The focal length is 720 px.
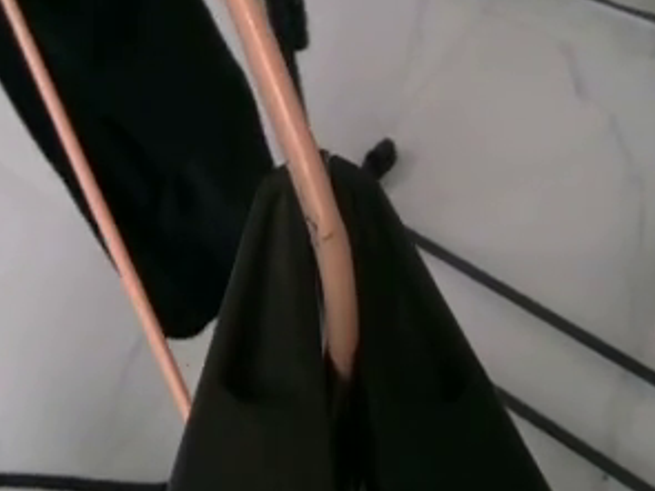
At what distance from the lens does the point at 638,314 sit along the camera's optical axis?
112.3cm

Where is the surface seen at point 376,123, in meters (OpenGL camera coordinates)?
(0.086, 0.226, -1.325)

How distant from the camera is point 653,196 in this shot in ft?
3.960

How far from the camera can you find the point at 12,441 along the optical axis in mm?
1111

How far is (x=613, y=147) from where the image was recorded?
125.4 centimetres

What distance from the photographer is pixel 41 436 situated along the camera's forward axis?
1112mm

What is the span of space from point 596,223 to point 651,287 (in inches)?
5.04

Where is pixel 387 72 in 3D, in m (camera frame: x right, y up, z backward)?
(0.111, 0.332, -1.372)

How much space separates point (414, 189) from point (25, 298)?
2.313 ft

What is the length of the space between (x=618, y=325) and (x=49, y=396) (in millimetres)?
888

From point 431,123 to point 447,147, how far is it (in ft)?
0.197

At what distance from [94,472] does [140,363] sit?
0.585ft

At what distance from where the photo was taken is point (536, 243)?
1.190m

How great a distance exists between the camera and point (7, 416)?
113.1cm

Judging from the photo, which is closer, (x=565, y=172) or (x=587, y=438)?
(x=587, y=438)

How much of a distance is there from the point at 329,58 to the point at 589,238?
0.583 m

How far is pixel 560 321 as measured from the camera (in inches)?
44.22

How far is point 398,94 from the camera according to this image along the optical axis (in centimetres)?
134.9

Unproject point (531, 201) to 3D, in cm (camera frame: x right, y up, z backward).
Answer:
(33.3, 7.6, -122.6)
